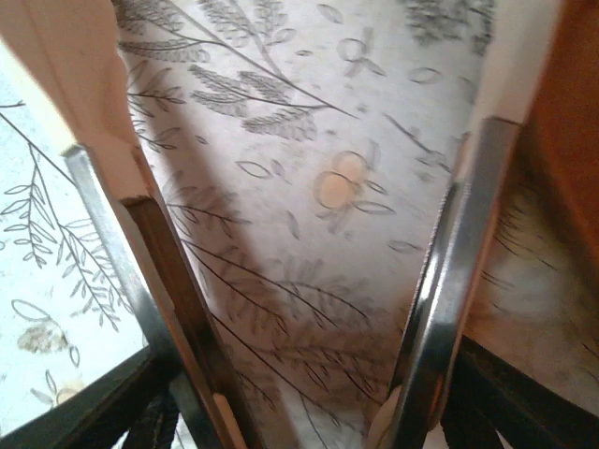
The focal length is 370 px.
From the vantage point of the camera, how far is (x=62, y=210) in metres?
0.10

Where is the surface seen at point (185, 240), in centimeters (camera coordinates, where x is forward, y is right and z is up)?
(9.9, -3.1, -0.3)

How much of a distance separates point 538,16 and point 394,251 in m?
0.06

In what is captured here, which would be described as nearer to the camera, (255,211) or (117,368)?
(117,368)

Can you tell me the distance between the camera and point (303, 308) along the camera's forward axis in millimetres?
100

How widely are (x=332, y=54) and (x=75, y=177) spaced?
0.07 meters

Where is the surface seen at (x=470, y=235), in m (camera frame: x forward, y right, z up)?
(0.076, 0.035, -0.002)

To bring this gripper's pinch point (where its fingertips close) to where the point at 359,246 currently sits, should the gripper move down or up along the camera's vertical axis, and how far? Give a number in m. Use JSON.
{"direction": "up", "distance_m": 0.027}

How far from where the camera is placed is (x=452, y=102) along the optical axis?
0.09 metres

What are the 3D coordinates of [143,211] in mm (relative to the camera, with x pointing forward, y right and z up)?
(81, -35, 4)

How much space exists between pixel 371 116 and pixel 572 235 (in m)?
0.06

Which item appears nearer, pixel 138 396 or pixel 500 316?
pixel 138 396

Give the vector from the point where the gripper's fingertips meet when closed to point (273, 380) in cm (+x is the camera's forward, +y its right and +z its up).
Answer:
(0.6, -1.0, -1.1)

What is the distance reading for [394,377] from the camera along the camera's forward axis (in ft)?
0.32

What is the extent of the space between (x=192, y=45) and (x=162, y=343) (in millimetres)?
74

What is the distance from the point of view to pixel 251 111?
95 mm

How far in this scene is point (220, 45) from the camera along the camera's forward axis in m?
0.09

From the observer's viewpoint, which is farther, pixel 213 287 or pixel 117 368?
pixel 213 287

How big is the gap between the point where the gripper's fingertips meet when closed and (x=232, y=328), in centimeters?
2.2

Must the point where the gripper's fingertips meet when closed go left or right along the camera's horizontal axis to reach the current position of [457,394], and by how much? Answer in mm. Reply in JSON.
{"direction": "right", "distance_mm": 33}

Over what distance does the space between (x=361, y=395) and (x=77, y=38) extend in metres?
0.12

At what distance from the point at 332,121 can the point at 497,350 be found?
7.7cm

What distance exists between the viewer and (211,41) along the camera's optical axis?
94mm

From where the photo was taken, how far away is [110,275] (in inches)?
3.98

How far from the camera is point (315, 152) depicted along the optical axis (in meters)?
0.10
